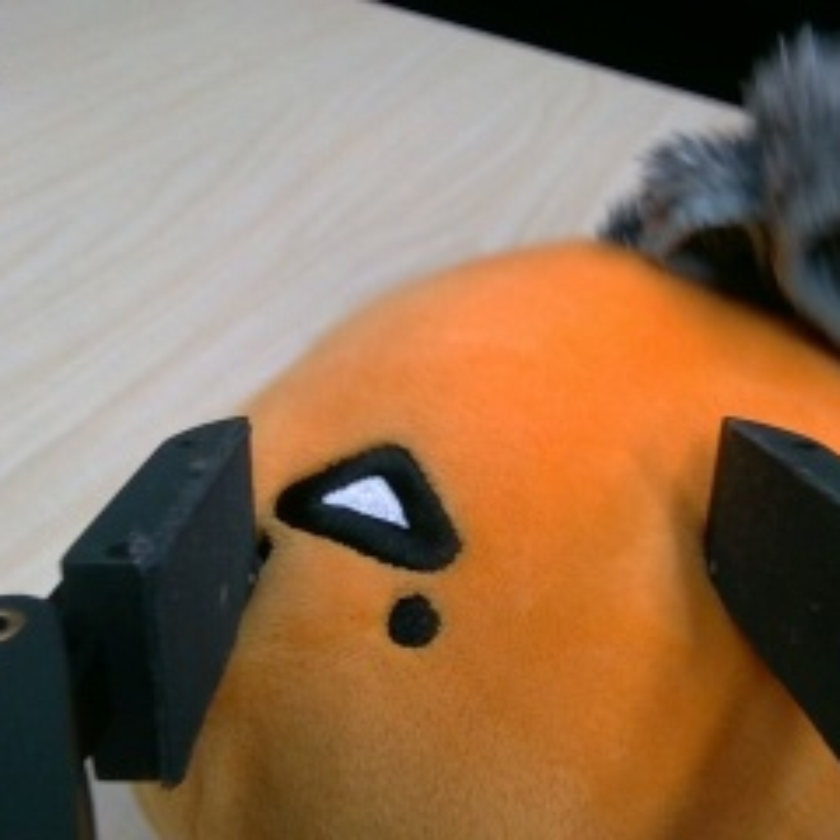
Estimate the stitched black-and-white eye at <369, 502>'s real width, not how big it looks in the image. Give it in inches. 0.6in
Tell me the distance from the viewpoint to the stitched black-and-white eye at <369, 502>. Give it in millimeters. 98mm
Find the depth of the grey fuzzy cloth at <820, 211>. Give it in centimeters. 11.1cm
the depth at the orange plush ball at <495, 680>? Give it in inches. 4.2in
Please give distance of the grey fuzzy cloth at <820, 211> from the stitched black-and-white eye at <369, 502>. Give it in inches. 3.1in
